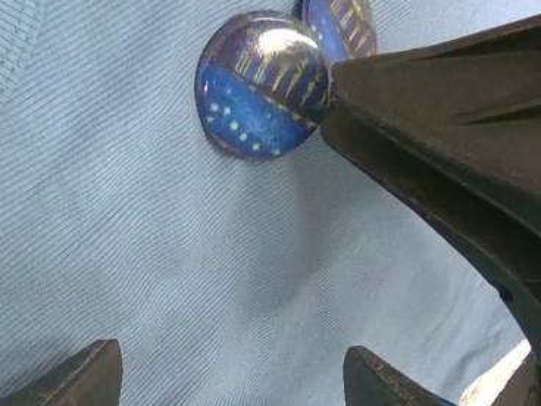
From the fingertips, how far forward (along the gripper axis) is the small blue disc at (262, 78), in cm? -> ~7.5 cm
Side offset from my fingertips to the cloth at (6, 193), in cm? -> 5.5 cm left
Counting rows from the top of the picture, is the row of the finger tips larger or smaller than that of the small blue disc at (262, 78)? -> larger
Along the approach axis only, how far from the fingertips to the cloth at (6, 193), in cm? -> ~2.6 cm
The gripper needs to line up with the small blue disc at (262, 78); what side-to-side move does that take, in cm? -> 0.9 cm right
